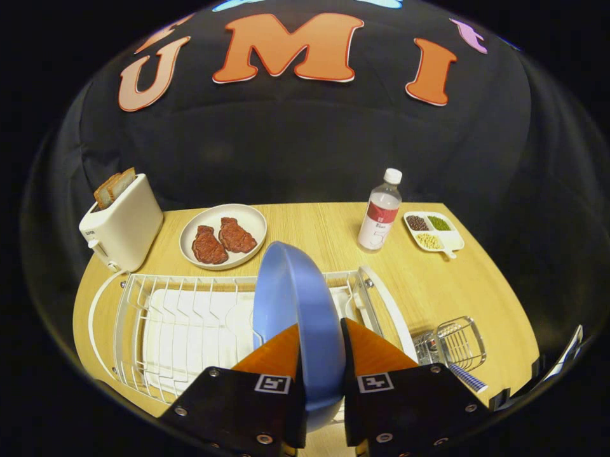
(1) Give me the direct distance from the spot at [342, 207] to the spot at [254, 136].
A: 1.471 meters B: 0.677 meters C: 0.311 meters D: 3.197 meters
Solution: C: 0.311 meters
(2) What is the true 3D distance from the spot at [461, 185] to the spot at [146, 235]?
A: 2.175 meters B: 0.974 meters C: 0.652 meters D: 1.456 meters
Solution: B: 0.974 meters
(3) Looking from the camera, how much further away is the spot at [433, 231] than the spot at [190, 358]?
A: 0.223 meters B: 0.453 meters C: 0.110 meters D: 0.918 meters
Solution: A: 0.223 meters
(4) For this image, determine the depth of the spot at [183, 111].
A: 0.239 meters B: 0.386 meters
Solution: B: 0.386 meters
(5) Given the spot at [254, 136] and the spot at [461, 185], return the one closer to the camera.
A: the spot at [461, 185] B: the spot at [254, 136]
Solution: B: the spot at [254, 136]
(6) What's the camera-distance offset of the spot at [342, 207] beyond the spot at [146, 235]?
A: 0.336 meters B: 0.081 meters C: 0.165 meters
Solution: C: 0.165 meters
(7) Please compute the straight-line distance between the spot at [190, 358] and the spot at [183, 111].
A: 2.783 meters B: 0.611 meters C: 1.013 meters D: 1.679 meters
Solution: B: 0.611 meters
